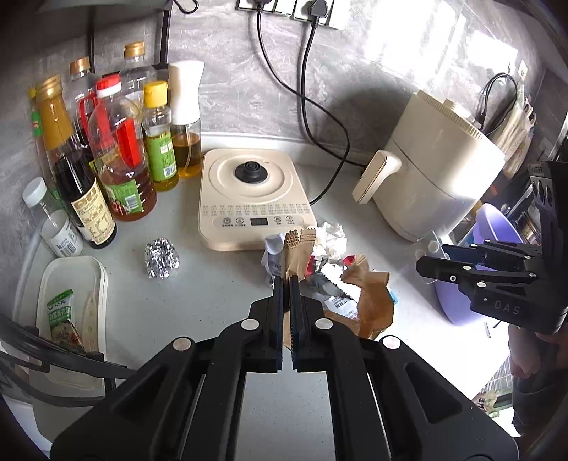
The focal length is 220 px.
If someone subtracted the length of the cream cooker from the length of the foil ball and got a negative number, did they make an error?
no
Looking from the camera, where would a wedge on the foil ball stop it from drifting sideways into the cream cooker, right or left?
right
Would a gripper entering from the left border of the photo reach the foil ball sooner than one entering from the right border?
yes
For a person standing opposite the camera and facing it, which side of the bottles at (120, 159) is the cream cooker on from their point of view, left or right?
left
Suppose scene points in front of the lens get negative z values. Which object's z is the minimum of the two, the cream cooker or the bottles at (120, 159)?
the cream cooker
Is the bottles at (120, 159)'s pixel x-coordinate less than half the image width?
yes
